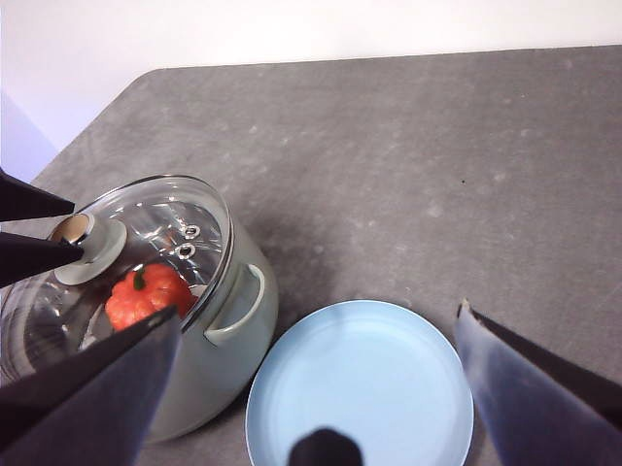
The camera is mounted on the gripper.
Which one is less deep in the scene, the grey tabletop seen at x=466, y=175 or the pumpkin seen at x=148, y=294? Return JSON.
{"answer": "pumpkin"}

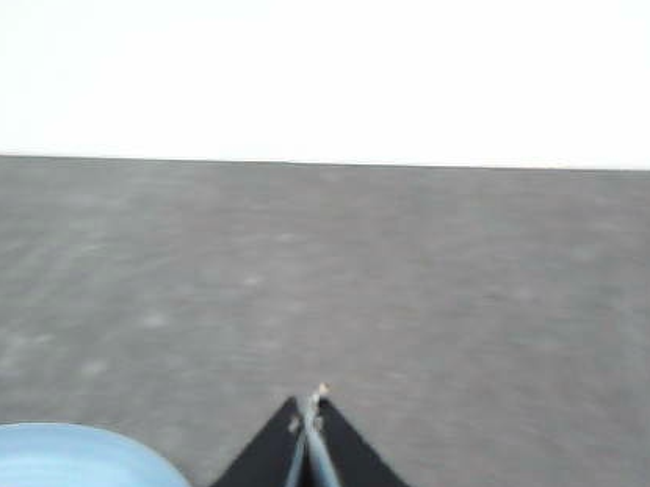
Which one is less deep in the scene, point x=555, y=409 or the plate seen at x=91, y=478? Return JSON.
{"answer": "plate seen at x=91, y=478"}

